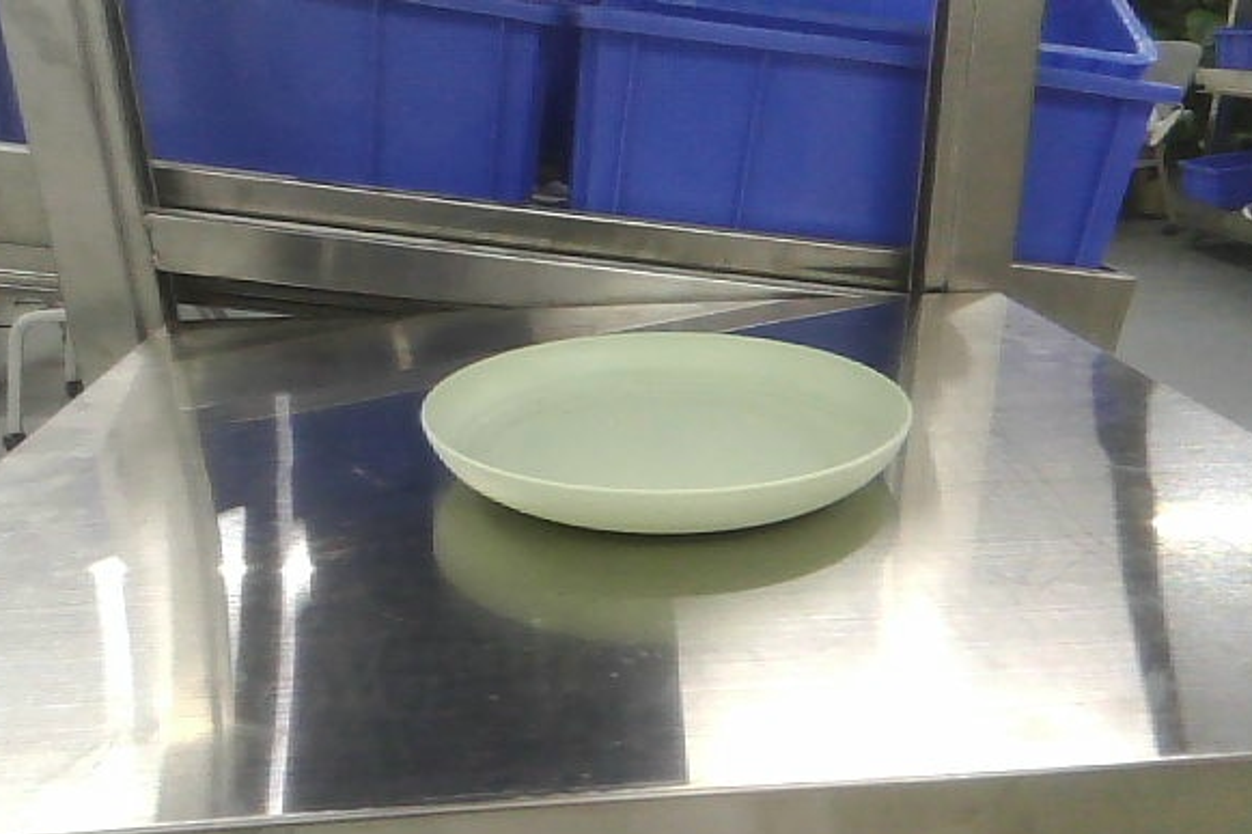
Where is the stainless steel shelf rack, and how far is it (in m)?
(162, 248), 0.754 m
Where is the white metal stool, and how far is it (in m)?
(39, 313), 2.569 m
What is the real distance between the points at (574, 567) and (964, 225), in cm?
51.5
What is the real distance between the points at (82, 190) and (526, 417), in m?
0.407
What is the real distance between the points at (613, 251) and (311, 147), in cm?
28.4
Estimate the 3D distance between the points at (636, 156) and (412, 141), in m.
0.201
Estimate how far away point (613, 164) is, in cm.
83.6
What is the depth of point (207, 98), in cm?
86.9
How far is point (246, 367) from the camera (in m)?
0.790
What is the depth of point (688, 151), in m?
0.837
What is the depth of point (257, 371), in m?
0.794
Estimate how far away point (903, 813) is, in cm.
29.7
